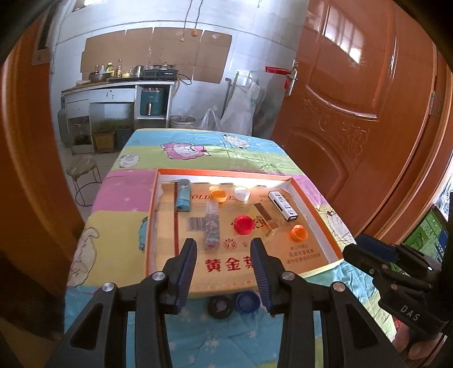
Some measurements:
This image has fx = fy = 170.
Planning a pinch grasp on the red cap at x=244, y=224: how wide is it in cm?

About 3.2 cm.

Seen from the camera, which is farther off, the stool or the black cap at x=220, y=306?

The stool.

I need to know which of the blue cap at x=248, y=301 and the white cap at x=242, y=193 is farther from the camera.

The white cap.

